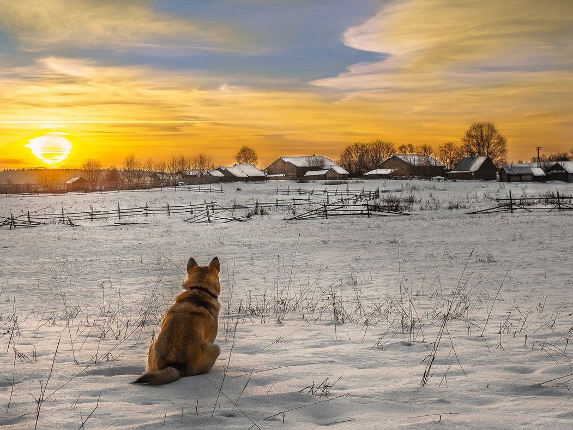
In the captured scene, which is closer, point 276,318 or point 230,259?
point 276,318

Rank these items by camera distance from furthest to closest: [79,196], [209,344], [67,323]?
[79,196] > [67,323] > [209,344]

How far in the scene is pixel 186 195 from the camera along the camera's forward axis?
61588 millimetres

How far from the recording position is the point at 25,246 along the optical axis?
2275 cm

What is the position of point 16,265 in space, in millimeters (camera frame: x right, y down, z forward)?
(-9279, 1738, 16881)

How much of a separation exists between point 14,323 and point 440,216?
28855 millimetres

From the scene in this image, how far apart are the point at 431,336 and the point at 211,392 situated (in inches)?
123

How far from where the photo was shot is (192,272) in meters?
4.92

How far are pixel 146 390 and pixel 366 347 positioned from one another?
2.52m

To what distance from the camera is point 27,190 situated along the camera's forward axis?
7517cm

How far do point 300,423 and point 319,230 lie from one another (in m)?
22.9

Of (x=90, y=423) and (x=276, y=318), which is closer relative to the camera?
(x=90, y=423)

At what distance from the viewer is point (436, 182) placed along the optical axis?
75841 millimetres

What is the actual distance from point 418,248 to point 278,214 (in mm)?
21366

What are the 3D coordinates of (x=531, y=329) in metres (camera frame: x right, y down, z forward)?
(3.22, 1.51, 6.23)

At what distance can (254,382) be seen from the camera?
4276mm

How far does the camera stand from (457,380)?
424 centimetres

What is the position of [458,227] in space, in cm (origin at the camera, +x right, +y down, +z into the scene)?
(894, 64, 2476)

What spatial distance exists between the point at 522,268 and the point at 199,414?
38.7 ft

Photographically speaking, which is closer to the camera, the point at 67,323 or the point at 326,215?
the point at 67,323

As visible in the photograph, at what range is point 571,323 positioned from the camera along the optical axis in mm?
6623

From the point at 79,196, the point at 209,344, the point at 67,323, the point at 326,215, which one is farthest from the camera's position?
the point at 79,196

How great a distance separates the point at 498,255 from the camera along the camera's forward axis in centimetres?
1542
